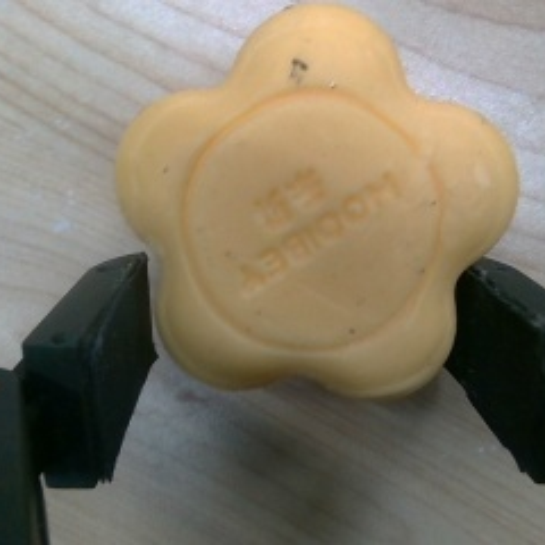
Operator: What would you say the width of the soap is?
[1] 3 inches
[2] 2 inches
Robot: 2
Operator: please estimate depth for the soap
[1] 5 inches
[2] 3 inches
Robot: 2
